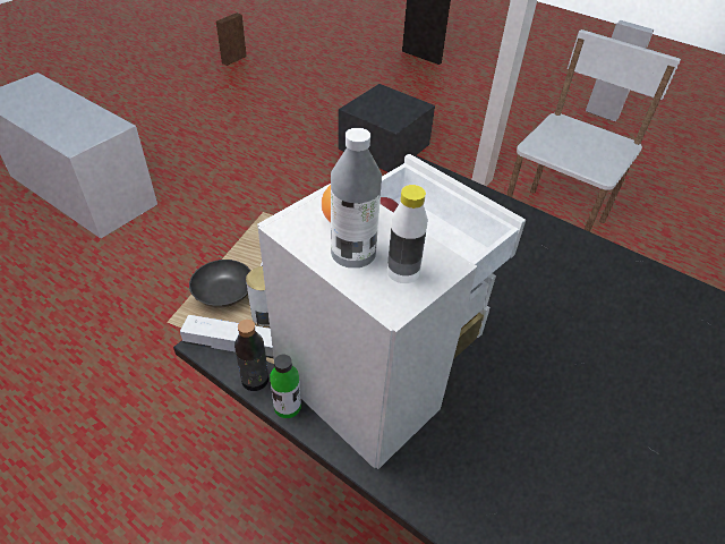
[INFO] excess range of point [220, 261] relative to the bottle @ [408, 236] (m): 0.57
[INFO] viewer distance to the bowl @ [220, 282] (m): 1.28
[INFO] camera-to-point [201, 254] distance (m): 2.59
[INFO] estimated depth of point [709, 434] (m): 1.07
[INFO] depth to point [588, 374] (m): 1.15
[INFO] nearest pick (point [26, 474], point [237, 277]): point [237, 277]
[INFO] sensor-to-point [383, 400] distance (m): 0.84
